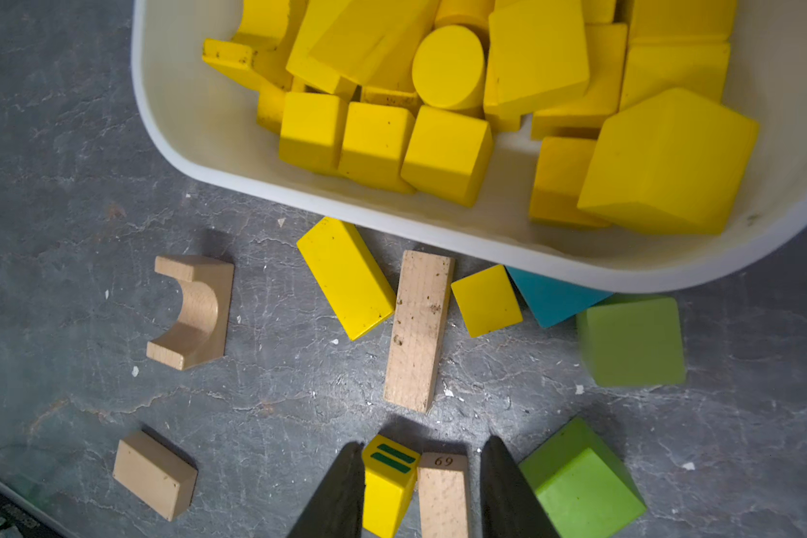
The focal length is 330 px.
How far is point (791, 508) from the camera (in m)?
0.14
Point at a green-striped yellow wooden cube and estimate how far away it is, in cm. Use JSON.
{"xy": [389, 492], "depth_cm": 15.7}
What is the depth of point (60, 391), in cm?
27.0
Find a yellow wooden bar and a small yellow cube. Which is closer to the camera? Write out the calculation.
Yellow wooden bar: pixel (347, 277), depth ≈ 17.4 cm
Small yellow cube: pixel (486, 299), depth ≈ 14.2 cm
Depths: 14.2 < 17.4
Answer: small yellow cube
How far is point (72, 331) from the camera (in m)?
0.26
